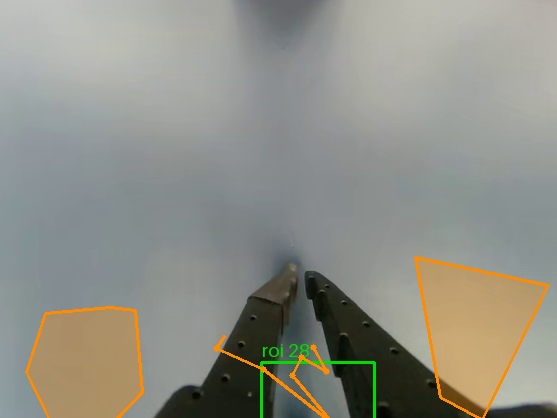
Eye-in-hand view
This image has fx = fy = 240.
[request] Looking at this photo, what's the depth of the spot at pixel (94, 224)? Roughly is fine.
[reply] Depth: 13cm.
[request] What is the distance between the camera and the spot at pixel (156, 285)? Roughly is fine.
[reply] 13cm or so.
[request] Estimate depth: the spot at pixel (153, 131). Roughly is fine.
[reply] Its depth is about 12cm.
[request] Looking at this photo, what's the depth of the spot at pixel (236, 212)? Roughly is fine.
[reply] Close to 13cm.
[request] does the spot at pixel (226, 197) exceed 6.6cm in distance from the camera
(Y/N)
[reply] Y
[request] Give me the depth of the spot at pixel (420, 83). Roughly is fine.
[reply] Estimated at 13cm.
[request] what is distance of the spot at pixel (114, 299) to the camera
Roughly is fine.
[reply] Depth: 13cm.
